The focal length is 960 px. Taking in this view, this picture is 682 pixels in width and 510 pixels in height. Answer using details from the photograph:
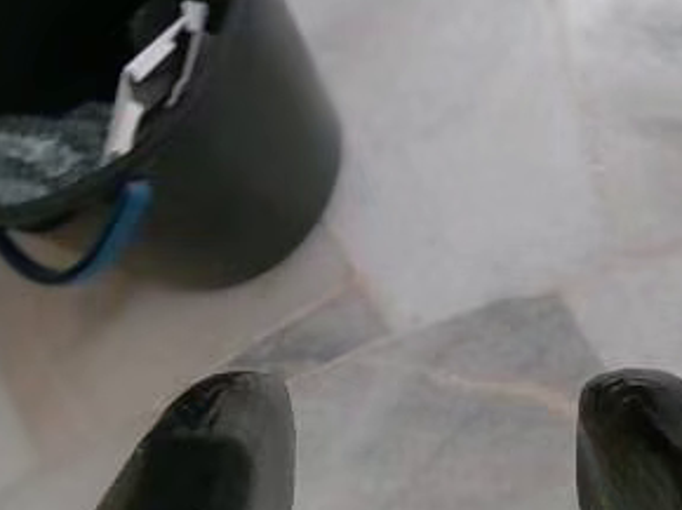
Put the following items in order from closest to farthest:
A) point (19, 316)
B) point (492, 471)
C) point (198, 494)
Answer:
point (198, 494), point (492, 471), point (19, 316)

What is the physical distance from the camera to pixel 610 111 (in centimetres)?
77.8

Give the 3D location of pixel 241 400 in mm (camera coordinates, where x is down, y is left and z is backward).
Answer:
(13, 9, -82)

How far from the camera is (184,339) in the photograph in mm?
825

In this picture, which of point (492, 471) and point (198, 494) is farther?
point (492, 471)

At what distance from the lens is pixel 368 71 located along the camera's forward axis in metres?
0.857

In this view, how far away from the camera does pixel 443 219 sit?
2.577ft

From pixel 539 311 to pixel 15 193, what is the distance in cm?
39.5

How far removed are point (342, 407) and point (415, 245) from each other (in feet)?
0.475

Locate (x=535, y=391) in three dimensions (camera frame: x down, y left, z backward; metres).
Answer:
(0.103, -0.146, -0.715)

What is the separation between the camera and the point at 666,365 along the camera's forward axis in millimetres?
691

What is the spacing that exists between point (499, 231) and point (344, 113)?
181 millimetres

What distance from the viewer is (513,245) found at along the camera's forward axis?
759 mm

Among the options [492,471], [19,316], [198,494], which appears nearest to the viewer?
[198,494]

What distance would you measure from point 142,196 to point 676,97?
441 mm

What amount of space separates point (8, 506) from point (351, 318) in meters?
0.346

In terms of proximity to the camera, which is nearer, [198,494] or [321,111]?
[198,494]

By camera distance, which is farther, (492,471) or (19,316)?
(19,316)

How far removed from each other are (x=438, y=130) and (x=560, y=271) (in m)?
0.165

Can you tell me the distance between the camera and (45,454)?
832 millimetres

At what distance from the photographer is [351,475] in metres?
0.739

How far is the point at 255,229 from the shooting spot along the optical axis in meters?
0.742

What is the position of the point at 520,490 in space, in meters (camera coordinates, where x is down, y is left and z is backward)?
(0.174, -0.133, -0.695)
